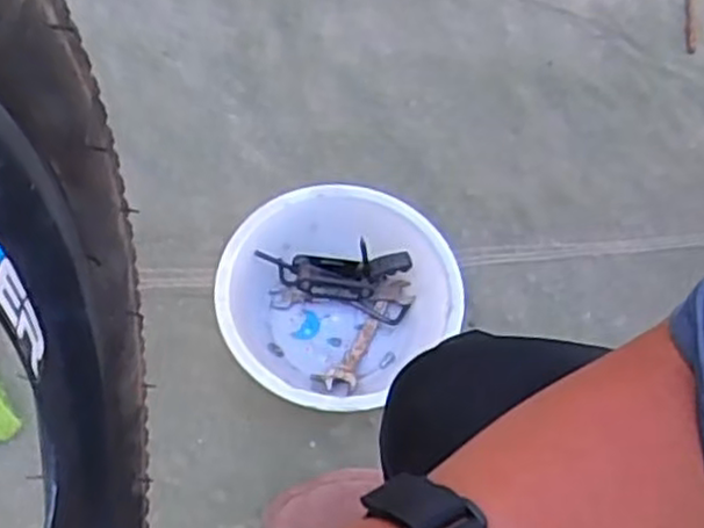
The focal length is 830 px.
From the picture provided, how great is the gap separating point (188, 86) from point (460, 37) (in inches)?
13.80

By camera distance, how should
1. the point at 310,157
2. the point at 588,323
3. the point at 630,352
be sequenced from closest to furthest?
the point at 630,352, the point at 588,323, the point at 310,157

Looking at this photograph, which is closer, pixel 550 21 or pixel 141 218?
pixel 141 218

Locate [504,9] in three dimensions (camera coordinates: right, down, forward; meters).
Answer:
(0.198, -0.330, 1.084)

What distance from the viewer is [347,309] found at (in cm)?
90.8

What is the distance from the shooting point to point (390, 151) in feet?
3.316

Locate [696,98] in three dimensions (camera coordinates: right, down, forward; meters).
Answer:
(0.432, -0.208, 1.048)

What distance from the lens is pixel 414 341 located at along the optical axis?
89.8 centimetres

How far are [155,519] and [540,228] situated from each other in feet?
1.729

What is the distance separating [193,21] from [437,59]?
323 mm

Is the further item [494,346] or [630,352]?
[494,346]

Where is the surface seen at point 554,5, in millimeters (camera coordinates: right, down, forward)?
(260, -332, 1074)

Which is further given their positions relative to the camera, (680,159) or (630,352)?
(680,159)

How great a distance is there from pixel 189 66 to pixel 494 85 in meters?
0.384

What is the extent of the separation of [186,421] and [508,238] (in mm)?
415

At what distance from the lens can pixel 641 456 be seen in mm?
298

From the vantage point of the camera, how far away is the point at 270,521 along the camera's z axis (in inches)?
30.49

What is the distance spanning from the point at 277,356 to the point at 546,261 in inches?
12.67

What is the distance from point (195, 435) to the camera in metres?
0.848

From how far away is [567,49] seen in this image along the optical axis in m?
1.052

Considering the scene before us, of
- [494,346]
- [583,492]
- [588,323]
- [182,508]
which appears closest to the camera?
[583,492]

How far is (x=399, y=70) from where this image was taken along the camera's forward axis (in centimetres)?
104.8

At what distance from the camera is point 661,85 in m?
1.052
